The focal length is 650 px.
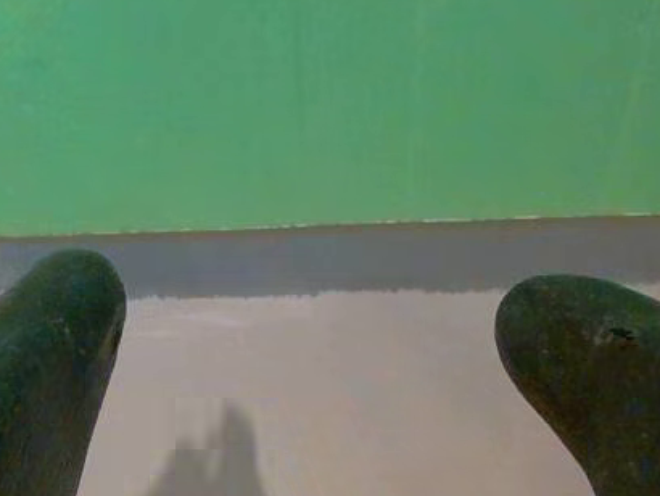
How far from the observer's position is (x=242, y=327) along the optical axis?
32.8 centimetres

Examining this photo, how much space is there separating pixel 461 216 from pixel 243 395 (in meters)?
0.159

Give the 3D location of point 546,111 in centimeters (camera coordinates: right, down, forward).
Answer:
(8.2, -5.2, 25.8)

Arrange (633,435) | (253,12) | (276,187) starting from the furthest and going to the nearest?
(276,187) → (253,12) → (633,435)

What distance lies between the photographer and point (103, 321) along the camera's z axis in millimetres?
89

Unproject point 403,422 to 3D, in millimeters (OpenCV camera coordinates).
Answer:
(41, 100, 374)

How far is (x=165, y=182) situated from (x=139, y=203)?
0.016 meters

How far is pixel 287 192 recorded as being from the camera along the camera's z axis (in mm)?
273

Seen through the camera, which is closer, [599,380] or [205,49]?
[599,380]

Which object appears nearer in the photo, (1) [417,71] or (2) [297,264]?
(1) [417,71]

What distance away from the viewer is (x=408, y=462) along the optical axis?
39.4 centimetres

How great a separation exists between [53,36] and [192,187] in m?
0.078

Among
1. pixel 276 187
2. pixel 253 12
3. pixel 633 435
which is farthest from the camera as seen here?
pixel 276 187

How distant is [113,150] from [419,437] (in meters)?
0.237

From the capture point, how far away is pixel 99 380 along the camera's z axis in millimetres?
87

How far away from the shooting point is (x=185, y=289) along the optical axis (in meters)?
0.312

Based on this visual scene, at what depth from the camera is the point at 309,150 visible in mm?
263

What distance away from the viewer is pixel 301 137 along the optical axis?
25.9 cm

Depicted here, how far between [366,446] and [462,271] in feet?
0.447

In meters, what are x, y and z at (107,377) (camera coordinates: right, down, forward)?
(-0.033, 0.019, 0.093)

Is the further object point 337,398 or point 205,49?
point 337,398

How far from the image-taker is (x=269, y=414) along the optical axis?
36.7cm

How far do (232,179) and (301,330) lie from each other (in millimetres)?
98
